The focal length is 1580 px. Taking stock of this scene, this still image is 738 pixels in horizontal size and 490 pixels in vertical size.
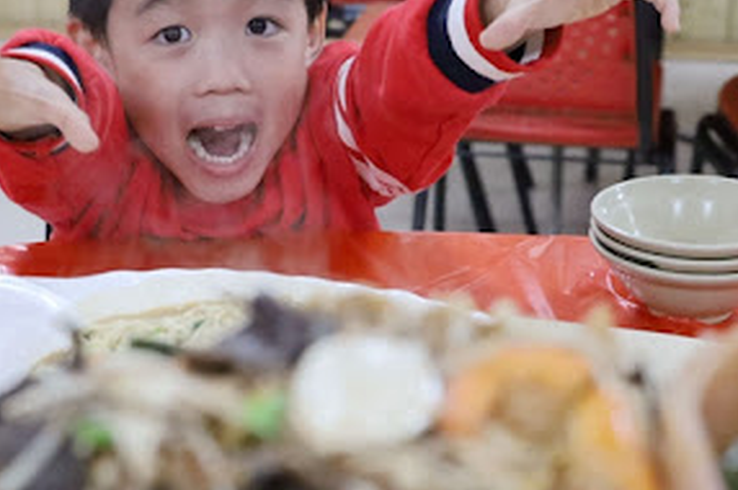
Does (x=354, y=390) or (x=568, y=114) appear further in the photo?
(x=568, y=114)

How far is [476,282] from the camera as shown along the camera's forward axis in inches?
51.1

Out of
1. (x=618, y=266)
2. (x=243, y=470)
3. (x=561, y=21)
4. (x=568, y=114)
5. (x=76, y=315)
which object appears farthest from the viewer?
(x=568, y=114)

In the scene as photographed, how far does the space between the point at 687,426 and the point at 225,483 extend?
141 mm

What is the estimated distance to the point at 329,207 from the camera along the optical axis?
1.81 meters

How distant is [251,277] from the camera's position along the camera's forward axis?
42.0 inches

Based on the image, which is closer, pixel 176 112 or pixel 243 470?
pixel 243 470

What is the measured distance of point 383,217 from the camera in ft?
12.5

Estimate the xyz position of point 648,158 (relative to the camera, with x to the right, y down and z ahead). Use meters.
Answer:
(0.52, -0.16, 2.97)

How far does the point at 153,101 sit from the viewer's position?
1658mm

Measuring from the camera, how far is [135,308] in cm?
99

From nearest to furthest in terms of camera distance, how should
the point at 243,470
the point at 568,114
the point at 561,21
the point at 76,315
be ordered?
1. the point at 243,470
2. the point at 76,315
3. the point at 561,21
4. the point at 568,114

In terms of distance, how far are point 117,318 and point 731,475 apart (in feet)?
1.65

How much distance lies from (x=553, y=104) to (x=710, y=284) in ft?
5.30

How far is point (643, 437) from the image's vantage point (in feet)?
1.61

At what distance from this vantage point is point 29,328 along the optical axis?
0.89m

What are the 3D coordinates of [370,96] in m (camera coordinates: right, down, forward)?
(0.00, -0.16, 1.71)

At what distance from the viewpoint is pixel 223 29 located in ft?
5.34

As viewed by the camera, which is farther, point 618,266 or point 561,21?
point 561,21

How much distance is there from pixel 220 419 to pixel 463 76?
115cm

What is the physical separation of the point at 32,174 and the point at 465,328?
3.51 ft

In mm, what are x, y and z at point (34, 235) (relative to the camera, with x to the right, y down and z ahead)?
(-784, -21, 3688)

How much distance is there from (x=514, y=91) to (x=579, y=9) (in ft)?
4.27
